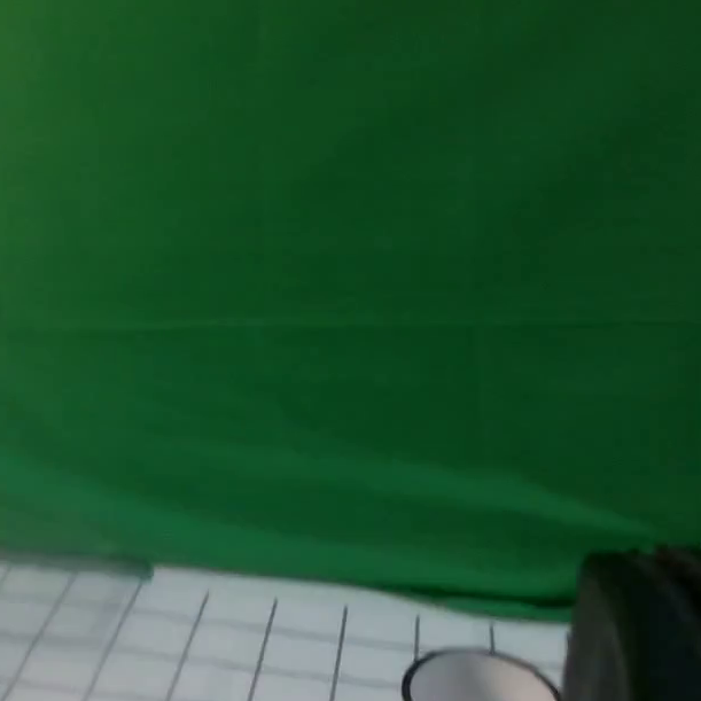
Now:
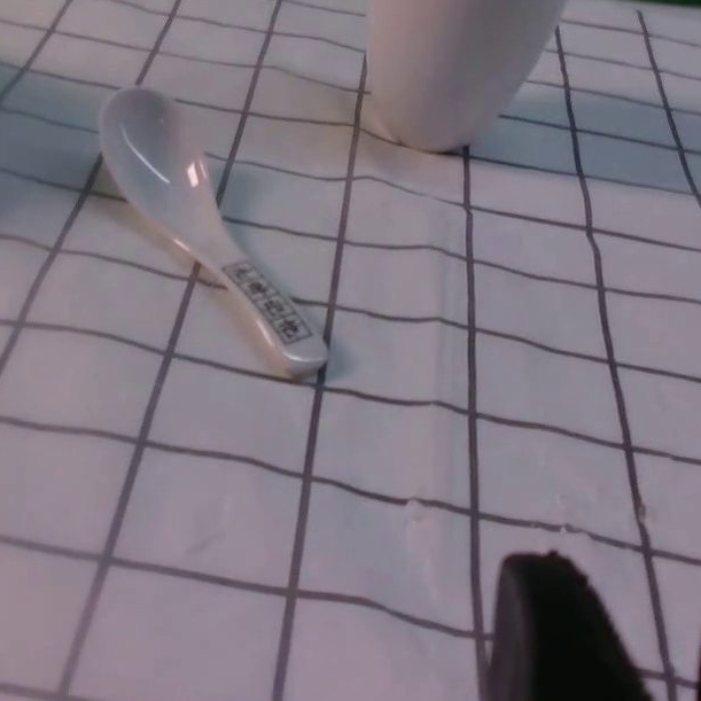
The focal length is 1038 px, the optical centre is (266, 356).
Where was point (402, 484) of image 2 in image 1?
out of view
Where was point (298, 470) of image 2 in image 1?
out of view
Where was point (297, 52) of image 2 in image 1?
out of view
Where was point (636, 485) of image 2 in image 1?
out of view
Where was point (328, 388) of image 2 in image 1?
out of view
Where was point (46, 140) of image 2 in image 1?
out of view
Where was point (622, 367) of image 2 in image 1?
out of view
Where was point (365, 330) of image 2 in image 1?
out of view
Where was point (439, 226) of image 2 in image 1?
out of view
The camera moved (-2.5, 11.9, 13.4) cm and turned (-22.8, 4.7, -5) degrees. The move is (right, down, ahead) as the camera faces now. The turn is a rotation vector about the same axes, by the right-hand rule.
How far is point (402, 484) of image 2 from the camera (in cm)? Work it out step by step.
Same point in image 1: out of view, so can't triangulate
Depth ≈ 30.3 cm
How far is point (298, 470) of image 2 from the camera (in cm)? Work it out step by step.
Same point in image 1: out of view, so can't triangulate
Depth ≈ 30.1 cm
